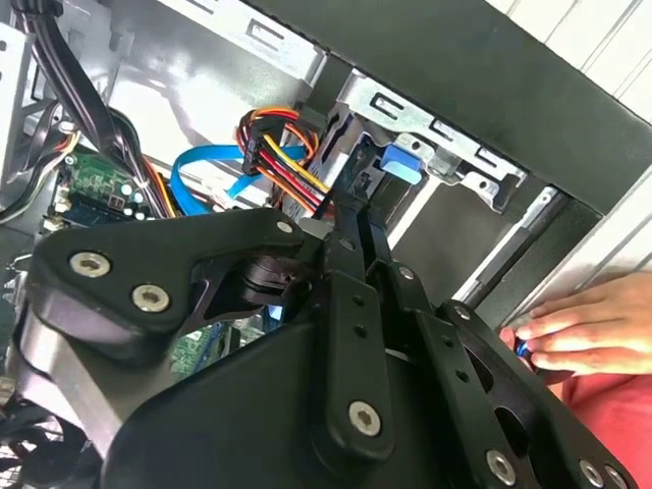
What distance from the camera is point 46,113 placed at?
21.3 cm

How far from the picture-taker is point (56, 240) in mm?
69

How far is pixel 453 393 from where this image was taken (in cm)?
7.6

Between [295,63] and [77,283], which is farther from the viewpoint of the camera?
[295,63]

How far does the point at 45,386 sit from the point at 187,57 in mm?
264

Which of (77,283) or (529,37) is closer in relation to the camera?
(77,283)

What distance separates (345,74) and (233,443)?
0.118 m

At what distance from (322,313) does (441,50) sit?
97 millimetres

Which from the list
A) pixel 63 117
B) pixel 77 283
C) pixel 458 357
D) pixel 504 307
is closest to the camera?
pixel 77 283

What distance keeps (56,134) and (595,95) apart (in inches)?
11.64

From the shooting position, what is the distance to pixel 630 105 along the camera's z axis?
1.067ft

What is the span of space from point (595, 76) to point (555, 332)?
0.232m

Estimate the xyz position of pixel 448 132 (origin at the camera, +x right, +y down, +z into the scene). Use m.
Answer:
(0.046, -0.041, 0.150)

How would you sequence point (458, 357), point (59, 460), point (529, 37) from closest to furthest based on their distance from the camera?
point (458, 357) < point (529, 37) < point (59, 460)

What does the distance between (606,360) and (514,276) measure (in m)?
0.270

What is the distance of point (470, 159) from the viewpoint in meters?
0.156

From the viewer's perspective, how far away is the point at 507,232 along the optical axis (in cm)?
17.7

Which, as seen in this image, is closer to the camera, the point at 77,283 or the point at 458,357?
the point at 77,283

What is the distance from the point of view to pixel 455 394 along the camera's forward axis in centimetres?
7.6

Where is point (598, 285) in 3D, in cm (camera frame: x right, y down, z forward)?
(28.7, 4.5, 41.8)

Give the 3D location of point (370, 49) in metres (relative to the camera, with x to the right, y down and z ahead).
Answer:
(0.015, -0.062, 0.129)

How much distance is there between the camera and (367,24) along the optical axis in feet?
0.411

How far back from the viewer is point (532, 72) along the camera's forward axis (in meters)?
0.136
